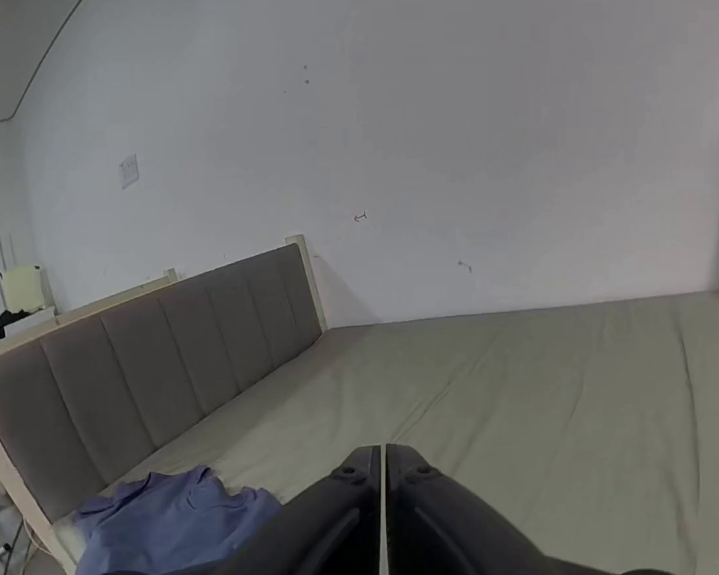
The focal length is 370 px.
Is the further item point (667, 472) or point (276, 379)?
point (276, 379)

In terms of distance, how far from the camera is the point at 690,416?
0.41 m

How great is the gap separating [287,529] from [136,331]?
0.88 metres

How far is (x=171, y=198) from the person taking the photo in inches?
67.86

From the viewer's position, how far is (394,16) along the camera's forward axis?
103.8 cm

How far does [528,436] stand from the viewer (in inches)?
20.94

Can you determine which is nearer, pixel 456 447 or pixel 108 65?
pixel 456 447

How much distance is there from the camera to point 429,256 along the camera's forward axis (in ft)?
4.04

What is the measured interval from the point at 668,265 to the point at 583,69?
2.113ft

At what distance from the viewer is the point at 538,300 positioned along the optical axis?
1.10m

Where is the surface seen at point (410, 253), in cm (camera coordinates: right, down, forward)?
(17.4, -11.6, 125.7)

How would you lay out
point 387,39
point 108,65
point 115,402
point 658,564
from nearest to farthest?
point 658,564, point 115,402, point 387,39, point 108,65

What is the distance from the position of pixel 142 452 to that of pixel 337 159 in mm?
1097

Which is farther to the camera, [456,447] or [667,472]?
[456,447]

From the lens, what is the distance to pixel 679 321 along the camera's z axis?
2.310 feet

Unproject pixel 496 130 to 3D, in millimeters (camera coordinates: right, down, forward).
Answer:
(408, -479, 1018)

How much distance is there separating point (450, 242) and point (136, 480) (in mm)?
1108

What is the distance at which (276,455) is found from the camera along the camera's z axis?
0.67 metres

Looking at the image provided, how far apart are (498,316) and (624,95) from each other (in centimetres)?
79.6

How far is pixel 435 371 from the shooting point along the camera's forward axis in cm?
85.9

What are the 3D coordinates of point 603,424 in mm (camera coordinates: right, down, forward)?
(393, 222, 492)

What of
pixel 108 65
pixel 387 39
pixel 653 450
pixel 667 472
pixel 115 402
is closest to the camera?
pixel 667 472

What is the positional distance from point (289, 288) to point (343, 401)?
575 mm
